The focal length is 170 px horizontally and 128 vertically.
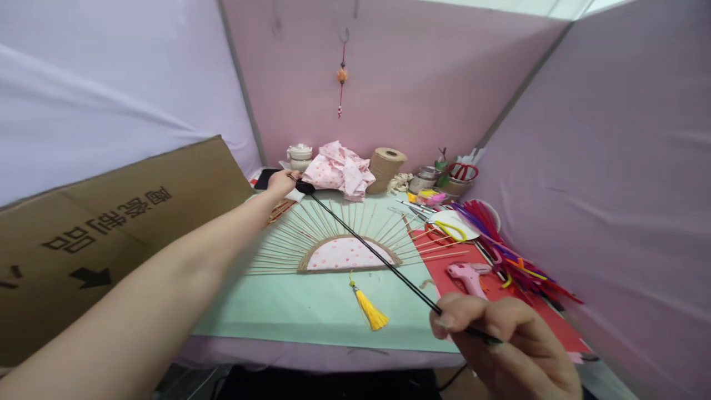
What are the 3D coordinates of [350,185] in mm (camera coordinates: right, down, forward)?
(11, -58, 537)

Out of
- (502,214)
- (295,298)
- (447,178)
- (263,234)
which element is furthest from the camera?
(447,178)

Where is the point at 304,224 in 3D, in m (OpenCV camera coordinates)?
(-0.115, 0.090, 0.473)

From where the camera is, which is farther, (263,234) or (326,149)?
(326,149)

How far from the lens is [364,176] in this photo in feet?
1.849

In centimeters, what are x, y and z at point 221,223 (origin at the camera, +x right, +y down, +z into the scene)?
(-20.1, 5.0, 27.9)

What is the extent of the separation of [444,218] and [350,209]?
29.4 centimetres

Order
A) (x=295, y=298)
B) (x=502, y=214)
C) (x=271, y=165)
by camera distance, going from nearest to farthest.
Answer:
(x=295, y=298), (x=502, y=214), (x=271, y=165)

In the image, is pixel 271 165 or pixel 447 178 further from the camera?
pixel 271 165

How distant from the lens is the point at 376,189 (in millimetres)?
640

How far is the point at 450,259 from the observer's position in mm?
425

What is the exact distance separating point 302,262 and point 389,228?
0.845 feet

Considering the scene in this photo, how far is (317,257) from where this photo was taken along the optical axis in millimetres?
370

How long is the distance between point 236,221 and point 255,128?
0.497 metres

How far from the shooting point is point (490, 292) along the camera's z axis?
14.04 inches

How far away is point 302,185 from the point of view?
1.929ft

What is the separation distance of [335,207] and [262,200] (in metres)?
0.255

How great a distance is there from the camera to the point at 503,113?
1.703ft

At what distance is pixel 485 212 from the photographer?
1.679ft

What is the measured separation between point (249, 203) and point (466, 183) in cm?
64.6

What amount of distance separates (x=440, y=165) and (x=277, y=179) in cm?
49.0

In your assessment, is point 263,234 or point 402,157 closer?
point 263,234

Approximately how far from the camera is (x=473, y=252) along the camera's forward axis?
0.452 meters
